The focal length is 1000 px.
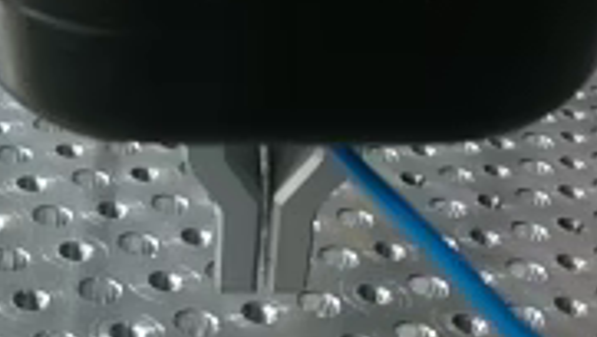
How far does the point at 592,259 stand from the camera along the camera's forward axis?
0.813ft

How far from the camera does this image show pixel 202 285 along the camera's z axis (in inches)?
7.91

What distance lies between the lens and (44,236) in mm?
204

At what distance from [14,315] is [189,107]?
0.350 ft

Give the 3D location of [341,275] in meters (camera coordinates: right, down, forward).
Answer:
(0.009, 0.023, 0.216)

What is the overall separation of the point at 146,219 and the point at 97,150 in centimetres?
3.3

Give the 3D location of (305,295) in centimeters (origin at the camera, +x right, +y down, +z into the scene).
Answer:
(0.1, 2.6, 20.8)

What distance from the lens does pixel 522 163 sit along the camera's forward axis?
0.960ft

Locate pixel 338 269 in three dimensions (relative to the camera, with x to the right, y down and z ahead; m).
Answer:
(0.009, 0.022, 0.219)

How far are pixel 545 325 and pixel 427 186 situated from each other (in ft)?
0.20

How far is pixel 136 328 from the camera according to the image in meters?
0.18

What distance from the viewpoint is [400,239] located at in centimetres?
23.6

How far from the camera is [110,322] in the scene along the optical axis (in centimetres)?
18.4

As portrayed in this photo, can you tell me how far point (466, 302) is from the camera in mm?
218

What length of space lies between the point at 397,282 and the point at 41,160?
0.286 feet

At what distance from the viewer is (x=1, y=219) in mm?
207
